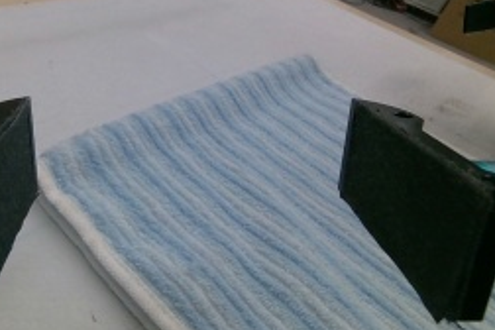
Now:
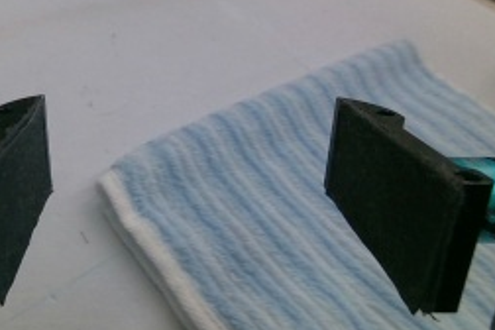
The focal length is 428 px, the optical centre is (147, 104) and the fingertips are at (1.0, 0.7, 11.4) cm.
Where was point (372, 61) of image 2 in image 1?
[274, 71]
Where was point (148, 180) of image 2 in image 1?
[71, 165]
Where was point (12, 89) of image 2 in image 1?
out of view
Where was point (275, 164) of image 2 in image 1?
[184, 151]
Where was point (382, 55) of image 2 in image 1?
[284, 67]
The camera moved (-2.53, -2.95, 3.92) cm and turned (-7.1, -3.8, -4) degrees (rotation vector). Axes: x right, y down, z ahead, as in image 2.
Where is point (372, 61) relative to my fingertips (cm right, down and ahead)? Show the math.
In image 1: (274, 71)
Lens distortion: small
Corrected for the turn = (274, 71) rotated by (7.1, 3.8, 4) degrees = (312, 26)
Disparity in x = 312 - 372 = -60 px
Pixels from centre = 312 - 147 = 165 px
Depth = (focal length × move right - pixels from centre × move ahead) / disparity = (428 × (-2.53) - 165 × 3.92) / (-60) = (-1082.84 - 646.8) / (-60) = -1729.64 / (-60) = 28.8 cm
Right of the camera = (x - centre x) × depth / focal length = (372 - 147) × 28.8 / 428 = 15.1 cm
Down from the camera = (y - centre y) × depth / focal length = (61 - 104) × 28.8 / 428 = -2.9 cm
Offset = (right, down, depth) - fingertips = (15.1, -2.9, 28.8) - (1.0, 0.7, 11.4) = (14.1, -3.6, 17.4) cm
Between the fingers? no
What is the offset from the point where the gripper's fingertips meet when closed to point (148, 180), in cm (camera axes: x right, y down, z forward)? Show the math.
In image 1: (71, 165)
Lens distortion: small
Corrected for the turn = (71, 165) rotated by (7.1, 3.8, 4) degrees = (98, 107)
Disparity in y = 107 - 180 = -73 px
Pixels from centre = 107 - 104 = 3 px
Depth = (focal length × move down - pixels from centre × move ahead) / disparity = (428 × (-2.95) - 3 × 3.92) / (-73) = (-1262.6 - 11.76) / (-73) = -1274.36 / (-73) = 17.5 cm
Right of the camera = (x - centre x) × depth / focal length = (148 - 147) × 17.5 / 428 = 0.0 cm
Down from the camera = (y - centre y) × depth / focal length = (180 - 104) × 17.5 / 428 = 3.1 cm
Offset = (right, down, depth) - fingertips = (0.0, 3.1, 17.5) - (1.0, 0.7, 11.4) = (-1.0, 2.4, 6.1) cm
Between the fingers? no
